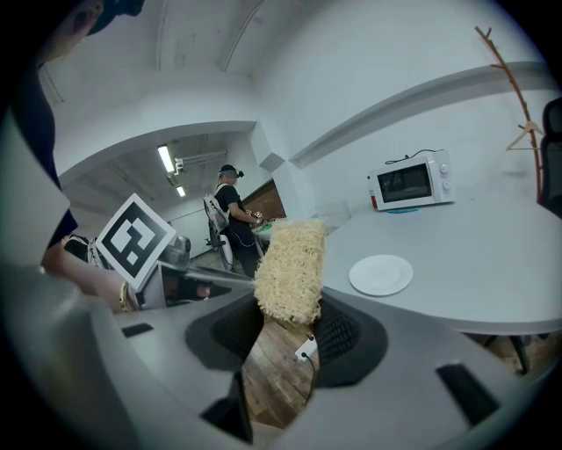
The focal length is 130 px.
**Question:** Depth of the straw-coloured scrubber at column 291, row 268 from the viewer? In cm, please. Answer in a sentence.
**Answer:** The straw-coloured scrubber at column 291, row 268 has a depth from the camera of 9.8 cm.

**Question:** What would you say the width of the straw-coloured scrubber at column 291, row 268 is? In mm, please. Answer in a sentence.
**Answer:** To fit around the straw-coloured scrubber at column 291, row 268, the fingers should spread 51 mm.

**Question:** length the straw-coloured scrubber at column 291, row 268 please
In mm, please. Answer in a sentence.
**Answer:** End to end, the straw-coloured scrubber at column 291, row 268 spans about 79 mm.

